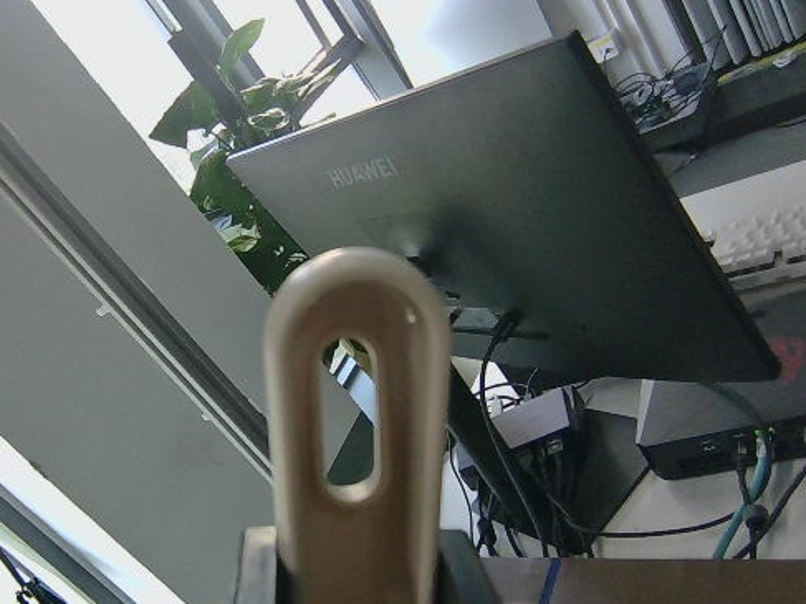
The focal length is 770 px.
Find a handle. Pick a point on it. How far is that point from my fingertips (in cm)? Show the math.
Where the fingertips would meet: pixel (358, 563), depth ≈ 15.9 cm
Handle: pixel (358, 543), depth ≈ 13.5 cm
Ahead = object depth - fingertip depth = 13.5 - 15.9 = -2.4 cm
Right of the fingertips ≈ -0.2 cm
Down from the fingertips ≈ -0.9 cm
Total distance = √(ahead² + right² + down²) = √((-2.4)² + (-0.2)² + (-0.9)²) = 2.6 cm
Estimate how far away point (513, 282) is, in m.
0.678
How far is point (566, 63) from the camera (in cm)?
45.2
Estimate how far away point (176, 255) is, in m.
2.038
